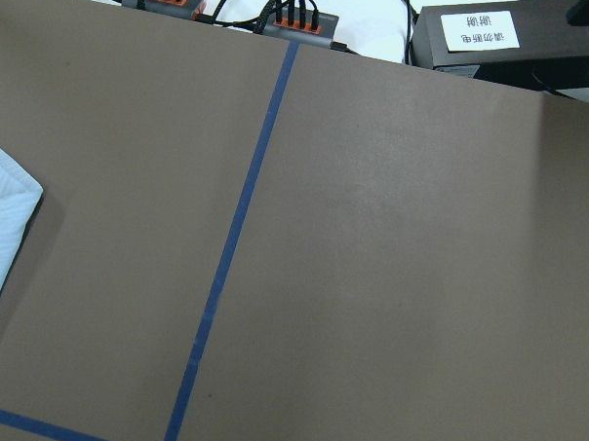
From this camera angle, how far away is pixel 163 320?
383 mm

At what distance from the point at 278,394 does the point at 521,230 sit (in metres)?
0.256

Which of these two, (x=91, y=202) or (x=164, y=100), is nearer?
(x=91, y=202)

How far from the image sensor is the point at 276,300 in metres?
0.387

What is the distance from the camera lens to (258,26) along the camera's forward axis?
0.508 meters

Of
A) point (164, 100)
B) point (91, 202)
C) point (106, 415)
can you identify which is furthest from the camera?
point (164, 100)

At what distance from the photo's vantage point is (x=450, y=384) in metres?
0.366

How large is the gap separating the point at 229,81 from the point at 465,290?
0.974 ft

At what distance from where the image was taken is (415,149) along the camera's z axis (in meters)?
0.425

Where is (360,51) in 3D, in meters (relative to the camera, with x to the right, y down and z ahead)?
(0.084, -0.215, 0.572)

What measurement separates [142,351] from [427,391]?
23.6 cm

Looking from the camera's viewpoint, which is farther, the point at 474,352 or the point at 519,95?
the point at 519,95

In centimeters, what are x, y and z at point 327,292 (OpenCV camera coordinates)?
(2.8, 6.2, 38.8)

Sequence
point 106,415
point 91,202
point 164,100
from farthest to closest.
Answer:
1. point 164,100
2. point 91,202
3. point 106,415

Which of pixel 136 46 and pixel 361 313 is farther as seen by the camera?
pixel 136 46

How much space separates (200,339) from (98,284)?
0.335 ft

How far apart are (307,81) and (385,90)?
3.04 inches

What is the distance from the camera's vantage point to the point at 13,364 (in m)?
0.374

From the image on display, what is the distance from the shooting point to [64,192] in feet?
1.372

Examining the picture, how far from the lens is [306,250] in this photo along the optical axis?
1.309 ft

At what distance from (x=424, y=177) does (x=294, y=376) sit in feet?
0.696

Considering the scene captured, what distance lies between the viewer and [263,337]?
37.8cm

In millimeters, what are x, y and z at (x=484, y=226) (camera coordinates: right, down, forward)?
(170, 5, 403)
